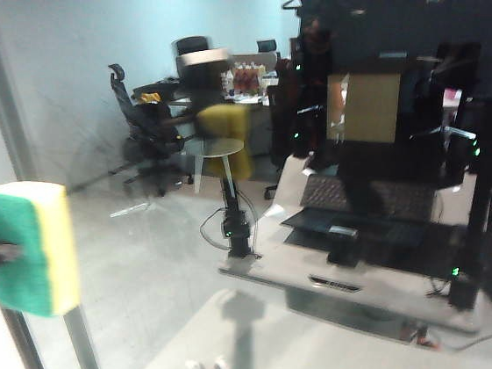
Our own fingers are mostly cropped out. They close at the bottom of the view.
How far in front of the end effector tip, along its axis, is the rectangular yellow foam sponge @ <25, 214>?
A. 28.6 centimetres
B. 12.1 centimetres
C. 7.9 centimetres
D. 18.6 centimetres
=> D. 18.6 centimetres
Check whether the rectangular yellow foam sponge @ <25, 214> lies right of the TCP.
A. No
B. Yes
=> A. No
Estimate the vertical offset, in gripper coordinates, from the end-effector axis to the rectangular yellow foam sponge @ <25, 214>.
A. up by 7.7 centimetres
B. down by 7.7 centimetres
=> B. down by 7.7 centimetres
